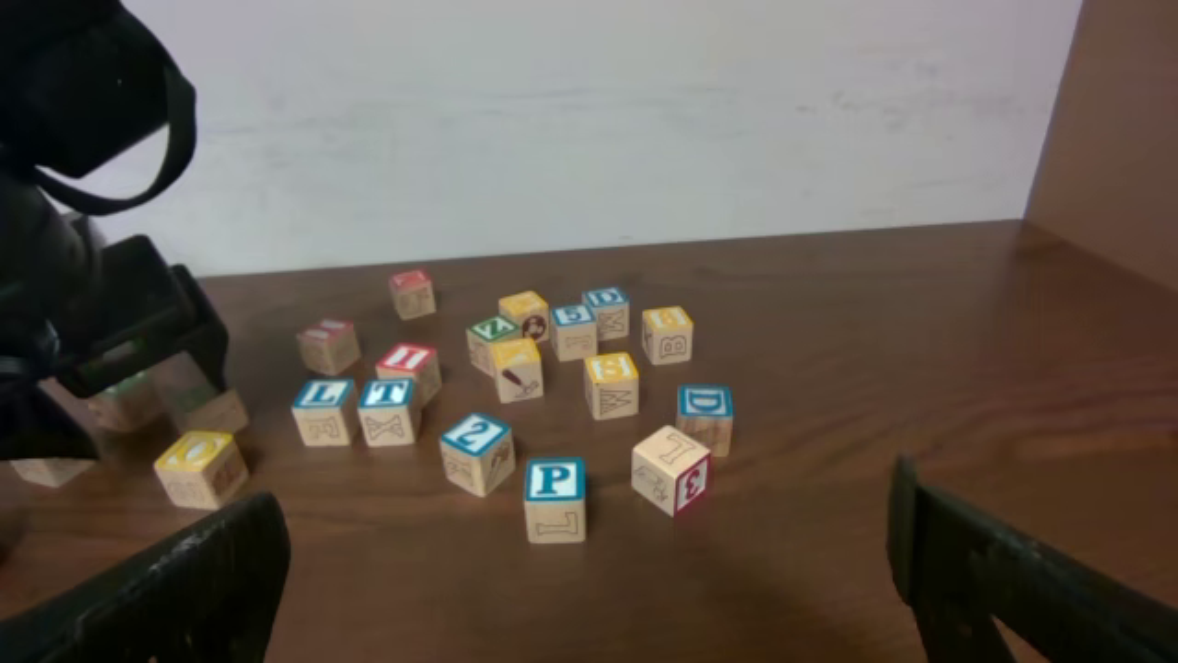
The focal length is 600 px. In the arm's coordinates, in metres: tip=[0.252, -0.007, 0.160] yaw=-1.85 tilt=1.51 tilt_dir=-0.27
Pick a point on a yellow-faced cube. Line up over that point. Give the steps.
Yellow-faced cube: pixel (203, 472)
Where the gripper would land: below the image
Offset right in the image ≈ -0.209 m
Offset up in the image ≈ 0.171 m
Image right, in the arm's axes = (cos(yaw), sin(yaw)) = (cos(-1.85), sin(-1.85)) = (-0.276, -0.961)
Image up, in the arm's axes = (-sin(yaw), cos(yaw)) = (0.961, -0.276)
Move = offset right × image right + offset up × image up = -0.209 × (-0.276, -0.961) + 0.171 × (0.961, -0.276) = (0.222, 0.154) m
Goal = tip + move = (0.252, -0.007) + (0.222, 0.154) = (0.474, 0.147) m
Length of the move = √(0.222² + 0.154²) = 0.270 m
Already lined up (within 0.02 m)? 0.270 ≥ 0.02, so no
